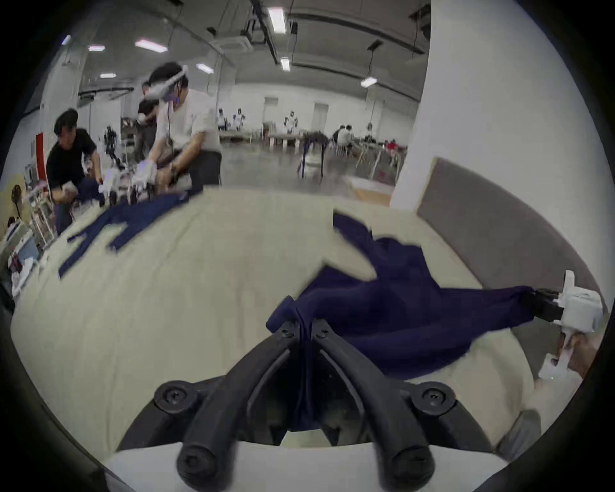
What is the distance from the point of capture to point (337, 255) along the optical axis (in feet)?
1.683

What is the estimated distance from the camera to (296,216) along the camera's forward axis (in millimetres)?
666

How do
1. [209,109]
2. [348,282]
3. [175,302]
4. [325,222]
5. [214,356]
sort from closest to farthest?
[214,356] < [175,302] < [348,282] < [325,222] < [209,109]

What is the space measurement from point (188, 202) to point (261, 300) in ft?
1.899

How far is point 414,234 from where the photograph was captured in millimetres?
729

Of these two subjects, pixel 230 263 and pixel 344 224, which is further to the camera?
pixel 344 224

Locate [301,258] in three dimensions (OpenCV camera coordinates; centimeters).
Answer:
(-1.7, 3.2, 47.7)

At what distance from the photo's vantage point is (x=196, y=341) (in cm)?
24.9

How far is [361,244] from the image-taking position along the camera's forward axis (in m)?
0.554

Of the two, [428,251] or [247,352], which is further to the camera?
[428,251]

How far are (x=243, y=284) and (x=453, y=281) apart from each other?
66.1 cm

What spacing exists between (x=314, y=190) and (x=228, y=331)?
2365 millimetres

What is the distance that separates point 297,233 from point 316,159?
2572 millimetres

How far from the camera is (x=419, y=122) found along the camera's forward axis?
3.287ft

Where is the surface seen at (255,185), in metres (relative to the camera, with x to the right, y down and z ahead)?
(-0.698, -0.813, 2.290)

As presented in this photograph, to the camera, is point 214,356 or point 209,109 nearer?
point 214,356

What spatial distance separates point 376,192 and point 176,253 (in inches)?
120.27

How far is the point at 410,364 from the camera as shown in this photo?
0.188 metres

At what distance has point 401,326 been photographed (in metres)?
0.321

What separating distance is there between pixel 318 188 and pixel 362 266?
7.286 feet

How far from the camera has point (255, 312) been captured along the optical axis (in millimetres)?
326

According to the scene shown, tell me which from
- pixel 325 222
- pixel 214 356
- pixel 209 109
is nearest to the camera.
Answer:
pixel 214 356

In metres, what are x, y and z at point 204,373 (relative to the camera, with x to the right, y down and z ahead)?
(-0.163, 0.199, 0.211)
